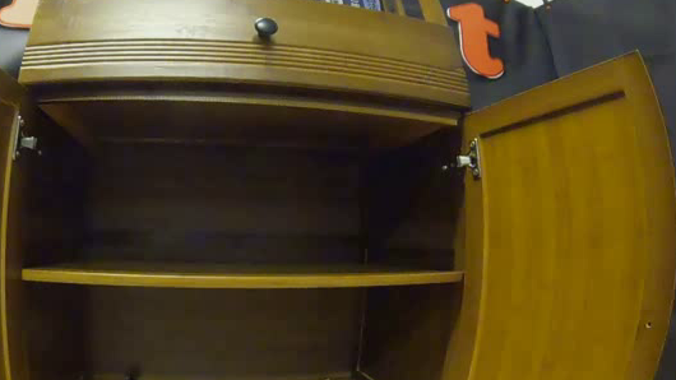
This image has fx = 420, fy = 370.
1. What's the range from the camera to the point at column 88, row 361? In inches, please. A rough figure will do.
24 in.
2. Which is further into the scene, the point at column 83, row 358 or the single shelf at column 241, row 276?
The point at column 83, row 358.
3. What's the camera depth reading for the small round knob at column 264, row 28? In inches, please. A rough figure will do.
16 in.
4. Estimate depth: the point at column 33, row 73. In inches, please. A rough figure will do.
13 in.
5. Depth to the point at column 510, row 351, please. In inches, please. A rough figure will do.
15 in.
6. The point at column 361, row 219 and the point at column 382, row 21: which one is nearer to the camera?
The point at column 382, row 21.
